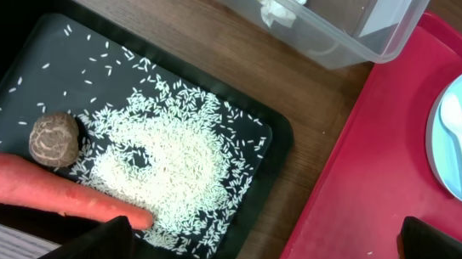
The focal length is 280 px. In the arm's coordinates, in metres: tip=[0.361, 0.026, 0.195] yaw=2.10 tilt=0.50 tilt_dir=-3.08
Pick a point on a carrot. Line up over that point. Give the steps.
Carrot: at (31, 188)
Going straight down, the gripper lands at: (221, 162)
Offset right in the picture ≈ -0.158 m
Offset up in the picture ≈ -0.014 m
Picture right, in the arm's axes = (cos(yaw), sin(yaw)) = (cos(2.10), sin(2.10)) = (-0.505, 0.863)
Picture up, in the arm's axes = (-sin(yaw), cos(yaw)) = (-0.863, -0.505)
Move = offset right * picture right + offset up * picture up = -0.158 * (-0.505, 0.863) + (-0.014) * (-0.863, -0.505) = (0.092, -0.129) m
Goal = tip + move = (0.361, 0.026) + (0.092, -0.129) = (0.453, -0.103) m
Length of the move = sqrt(0.092^2 + (-0.129)^2) = 0.158 m
Lined up already (within 0.02 m)? 0.158 >= 0.02, so no
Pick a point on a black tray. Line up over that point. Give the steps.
Black tray: at (26, 0)
Going straight down, the gripper lands at: (221, 162)
Offset right in the picture ≈ -0.165 m
Offset up in the picture ≈ 0.144 m
Picture right, in the arm's axes = (cos(yaw), sin(yaw)) = (cos(2.10), sin(2.10)) = (-0.505, 0.863)
Picture up, in the arm's axes = (-sin(yaw), cos(yaw)) = (-0.863, -0.505)
Move = offset right * picture right + offset up * picture up = -0.165 * (-0.505, 0.863) + 0.144 * (-0.863, -0.505) = (-0.041, -0.215) m
Goal = tip + move = (0.361, 0.026) + (-0.041, -0.215) = (0.320, -0.189) m
Length of the move = sqrt((-0.041)^2 + (-0.215)^2) = 0.219 m
Lined up already (within 0.02 m)? 0.219 >= 0.02, so no
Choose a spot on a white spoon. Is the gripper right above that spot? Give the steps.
White spoon: at (452, 115)
Going straight down, the gripper lands at: (221, 162)
Offset right in the picture ≈ 0.297 m
Offset up in the picture ≈ 0.057 m
Picture right, in the arm's axes = (cos(yaw), sin(yaw)) = (cos(2.10), sin(2.10)) = (-0.505, 0.863)
Picture up, in the arm's axes = (-sin(yaw), cos(yaw)) = (-0.863, -0.505)
Move = offset right * picture right + offset up * picture up = 0.297 * (-0.505, 0.863) + 0.057 * (-0.863, -0.505) = (-0.199, 0.228) m
Goal = tip + move = (0.361, 0.026) + (-0.199, 0.228) = (0.162, 0.254) m
Length of the move = sqrt((-0.199)^2 + 0.228^2) = 0.303 m
Lined up (within 0.02 m)? 0.303 >= 0.02, so no
